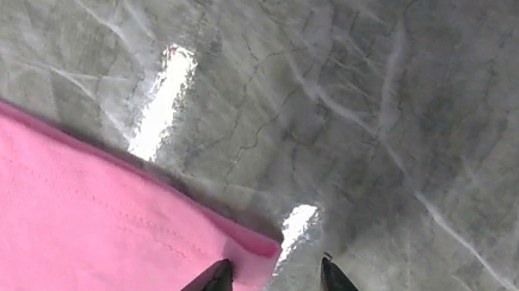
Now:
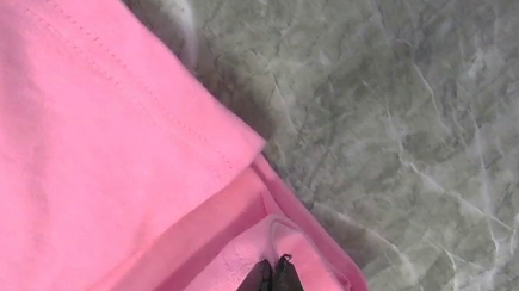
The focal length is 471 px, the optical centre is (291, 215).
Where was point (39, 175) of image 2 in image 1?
out of view
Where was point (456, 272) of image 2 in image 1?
[98, 101]
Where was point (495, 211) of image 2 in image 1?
out of view
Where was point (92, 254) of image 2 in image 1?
out of view
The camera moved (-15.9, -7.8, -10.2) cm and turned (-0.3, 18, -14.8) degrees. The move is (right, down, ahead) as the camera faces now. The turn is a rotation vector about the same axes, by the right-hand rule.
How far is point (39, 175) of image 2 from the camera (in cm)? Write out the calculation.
Match in image 1: out of view, so can't triangulate
Depth ≈ 16.5 cm
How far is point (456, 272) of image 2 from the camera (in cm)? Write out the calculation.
Match in image 1: (98, 101)
Lens distortion: small
Without the rotation = (98, 101) rotated by (0.3, -18, 14.8) degrees = (-59, -1)
Disparity in x = -59 - 456 = -515 px
Pixels from centre = -59 - 291 = -350 px
Depth = (focal length * move right - pixels from centre * move ahead) / disparity = (471 * (-15.9) - (-350) * (-10.2)) / (-515) = (-7488.9 - 3570) / (-515) = -11058.9 / (-515) = 21.5 cm
